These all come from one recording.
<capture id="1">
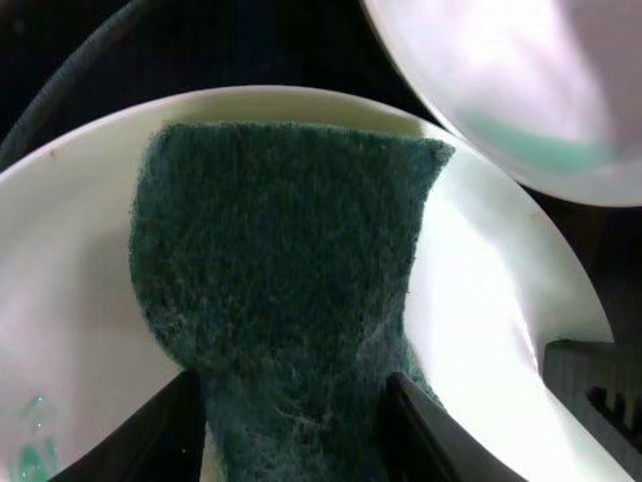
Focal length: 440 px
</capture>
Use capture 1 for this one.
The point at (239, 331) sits 9 centimeters from the camera.
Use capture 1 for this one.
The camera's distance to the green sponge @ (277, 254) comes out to 9 centimeters.
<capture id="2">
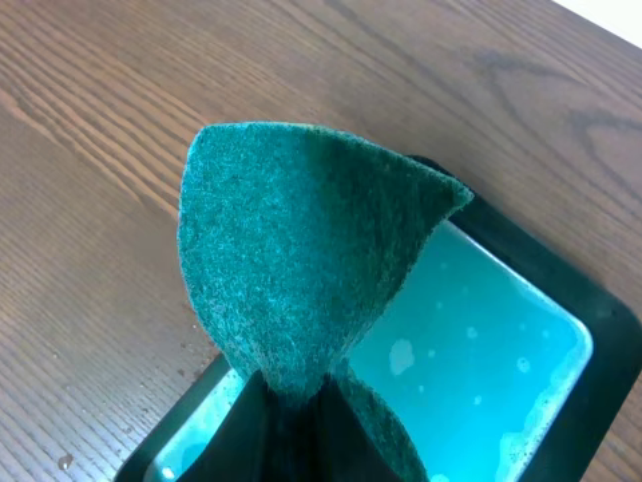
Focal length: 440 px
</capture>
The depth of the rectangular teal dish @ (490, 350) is 29 centimeters.
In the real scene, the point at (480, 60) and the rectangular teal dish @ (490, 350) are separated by 23 centimeters, point to point.
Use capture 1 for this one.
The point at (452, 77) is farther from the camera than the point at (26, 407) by 3 centimeters.
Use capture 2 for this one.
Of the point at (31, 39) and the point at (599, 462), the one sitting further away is the point at (31, 39).
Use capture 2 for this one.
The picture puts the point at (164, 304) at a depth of 27 centimeters.
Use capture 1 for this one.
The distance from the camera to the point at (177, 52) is 11 centimeters.
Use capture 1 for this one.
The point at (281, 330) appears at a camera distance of 9 centimeters.
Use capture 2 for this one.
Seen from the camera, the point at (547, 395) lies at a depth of 28 centimeters.
